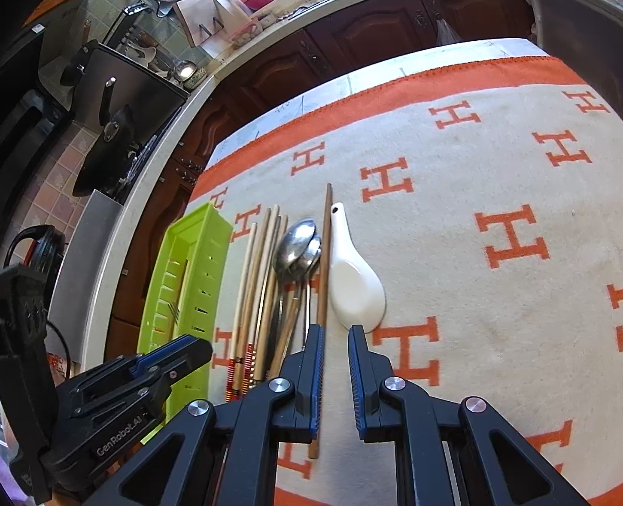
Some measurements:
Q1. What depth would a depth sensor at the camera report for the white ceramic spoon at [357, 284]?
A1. About 182 mm

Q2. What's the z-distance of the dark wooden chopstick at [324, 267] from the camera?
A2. About 216 mm

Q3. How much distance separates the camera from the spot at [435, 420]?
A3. About 56 mm

